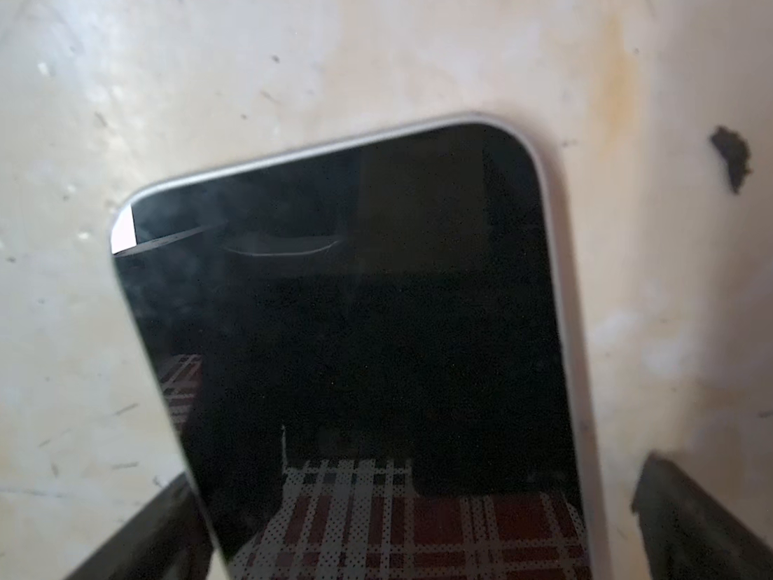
- Give me the in-plane correction for aiming the gripper at the phone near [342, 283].
- Left 0.6 inches, up 1.7 inches
- Tell me how much farther the gripper must advance to line up with the phone.
- 0.4 inches
